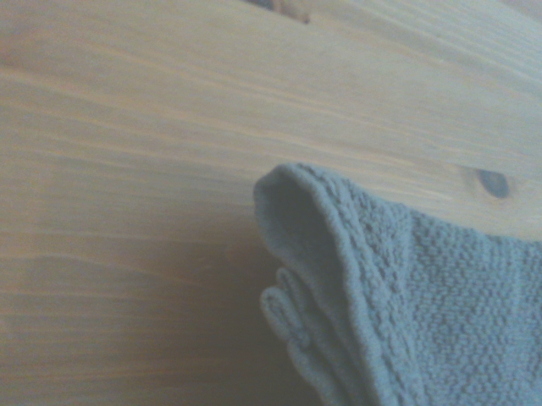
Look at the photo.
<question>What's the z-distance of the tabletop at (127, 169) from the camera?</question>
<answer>~0.163m.</answer>
